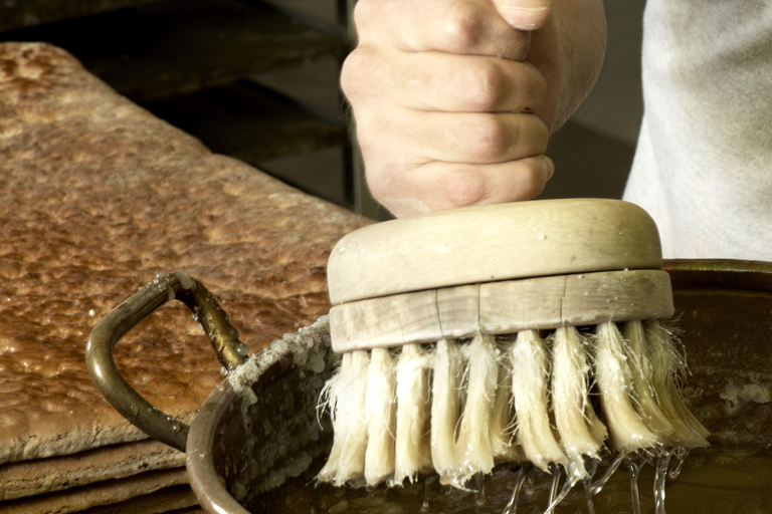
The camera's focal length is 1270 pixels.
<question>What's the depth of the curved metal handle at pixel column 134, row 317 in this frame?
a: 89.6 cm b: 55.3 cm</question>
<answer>b: 55.3 cm</answer>
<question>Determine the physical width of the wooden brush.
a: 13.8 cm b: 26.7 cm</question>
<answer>a: 13.8 cm</answer>
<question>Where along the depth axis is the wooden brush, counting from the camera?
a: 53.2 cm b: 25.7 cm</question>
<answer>a: 53.2 cm</answer>
